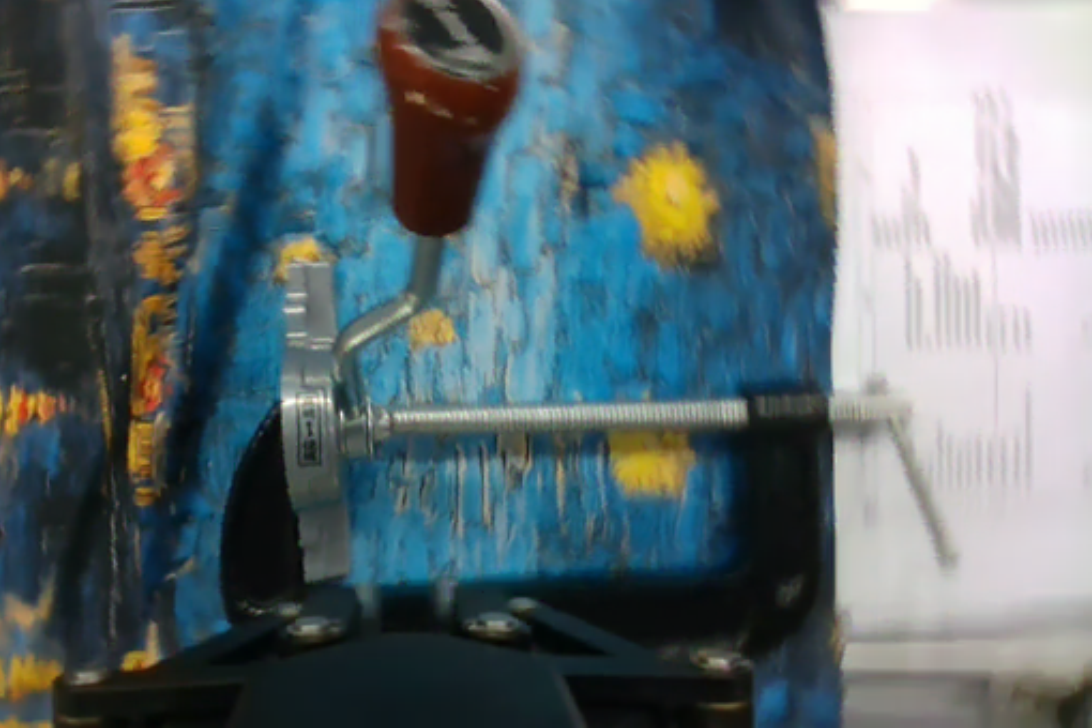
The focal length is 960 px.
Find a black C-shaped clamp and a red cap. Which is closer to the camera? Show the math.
Black C-shaped clamp: at (266, 536), depth ≈ 46.9 cm
Red cap: at (448, 88), depth ≈ 26.3 cm
Depths: 26.3 < 46.9
Closer: red cap
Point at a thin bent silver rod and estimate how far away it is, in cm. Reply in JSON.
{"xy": [371, 326], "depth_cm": 37.1}
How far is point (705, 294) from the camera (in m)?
0.499
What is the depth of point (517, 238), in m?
0.492
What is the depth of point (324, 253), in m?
0.483
